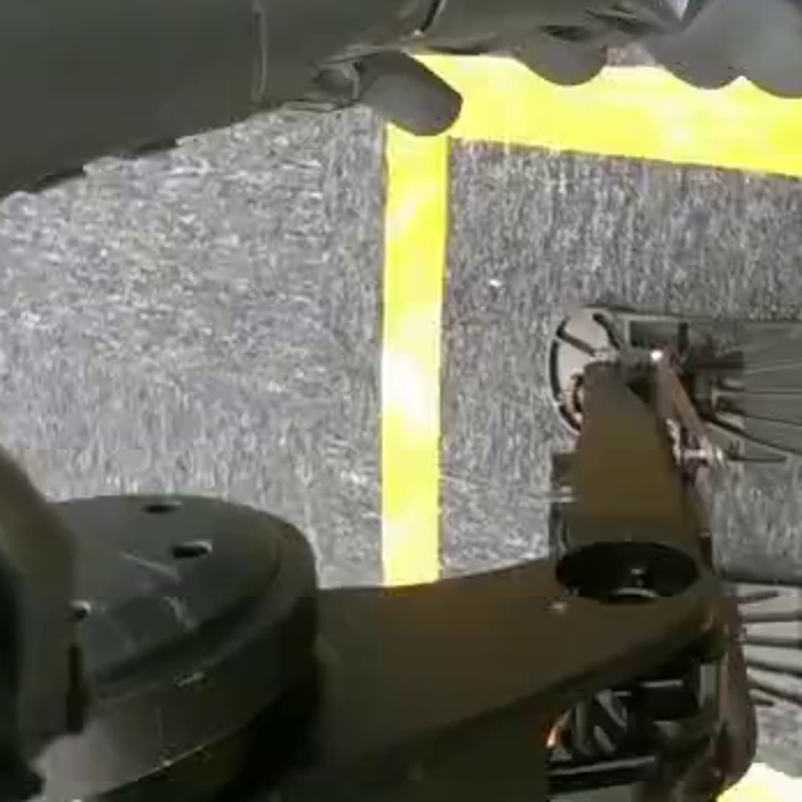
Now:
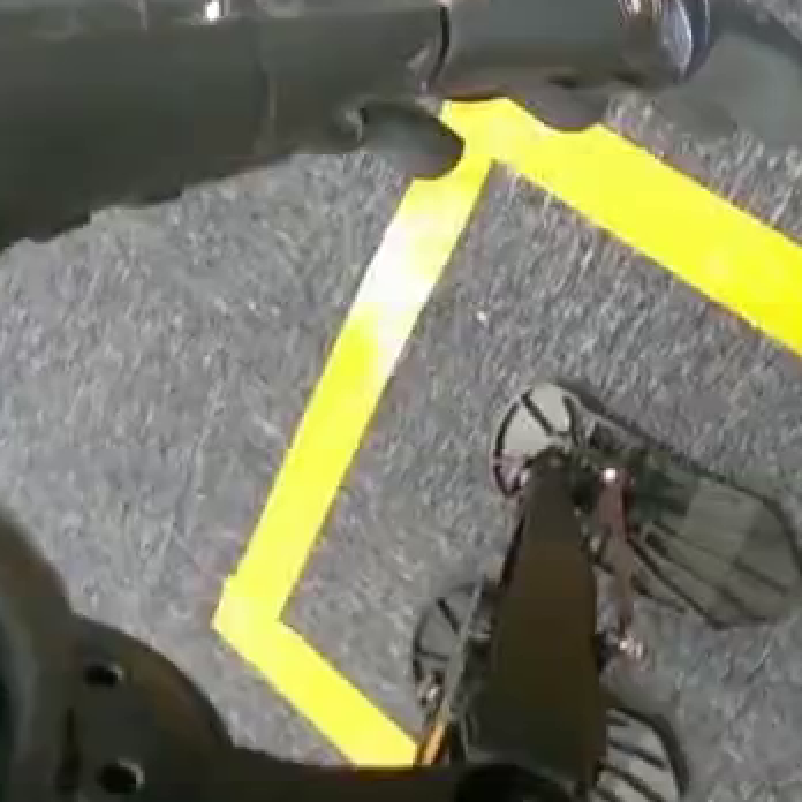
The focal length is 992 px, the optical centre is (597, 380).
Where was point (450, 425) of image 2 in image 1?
[509, 395]
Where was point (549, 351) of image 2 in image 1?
[565, 283]
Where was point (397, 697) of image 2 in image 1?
hidden
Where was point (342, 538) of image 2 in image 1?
[459, 548]
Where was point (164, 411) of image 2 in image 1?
[266, 507]
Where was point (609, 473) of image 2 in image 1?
[655, 355]
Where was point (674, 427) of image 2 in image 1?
[702, 297]
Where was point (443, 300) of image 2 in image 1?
[457, 286]
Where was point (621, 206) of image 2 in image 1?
[571, 122]
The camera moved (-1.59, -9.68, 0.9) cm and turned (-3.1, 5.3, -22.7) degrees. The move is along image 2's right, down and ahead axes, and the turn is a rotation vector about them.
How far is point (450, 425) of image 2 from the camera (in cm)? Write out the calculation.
Match in image 1: (509, 395)
Lens distortion: small
Corrected for the turn = (509, 395) rotated by (3.1, -5.3, 22.7) degrees = (429, 289)
Shift in y = 289 - 425 = -136 px
Pixels from centre = 289 - 380 = -91 px
Depth = (focal length · move down - pixels from centre · move ahead) / shift = (992 · (-9.68) - (-91) · 0.9) / (-136) = (-9602.56 - (-81.9)) / (-136) = -9520.66 / (-136) = 70.0 cm
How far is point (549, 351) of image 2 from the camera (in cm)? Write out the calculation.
Match in image 1: (565, 283)
Lens distortion: small
Corrected for the turn = (565, 283) rotated by (3.1, -5.3, 22.7) degrees = (526, 206)
Shift in y = 206 - 351 = -145 px
Pixels from centre = 206 - 380 = -174 px
Depth = (focal length · move down - pixels from centre · move ahead) / shift = (992 · (-9.68) - (-174) · 0.9) / (-145) = (-9602.56 - (-156.6)) / (-145) = -9445.96 / (-145) = 65.1 cm
